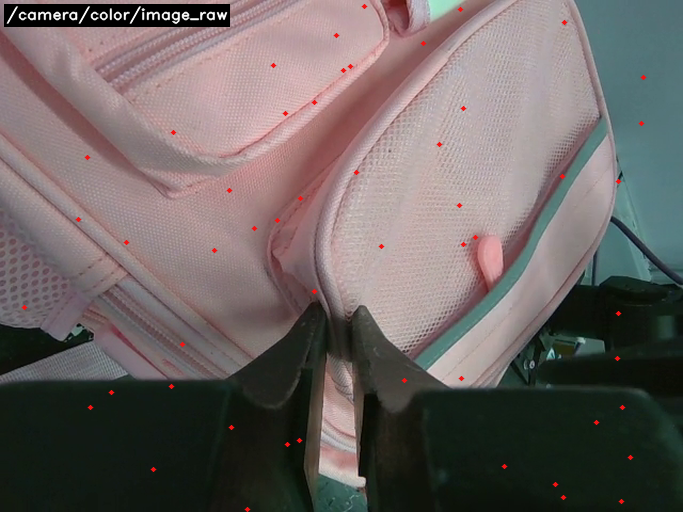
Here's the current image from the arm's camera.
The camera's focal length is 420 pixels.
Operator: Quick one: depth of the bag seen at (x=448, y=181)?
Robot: 6.5 inches
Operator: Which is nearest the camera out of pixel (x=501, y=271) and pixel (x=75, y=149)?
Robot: pixel (x=75, y=149)
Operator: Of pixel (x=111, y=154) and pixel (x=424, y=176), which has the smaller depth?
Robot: pixel (x=111, y=154)
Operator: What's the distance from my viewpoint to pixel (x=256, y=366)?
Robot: 3.4 inches
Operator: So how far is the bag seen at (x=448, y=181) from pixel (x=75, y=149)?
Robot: 4.9 inches
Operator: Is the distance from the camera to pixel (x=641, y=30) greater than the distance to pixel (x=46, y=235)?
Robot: yes
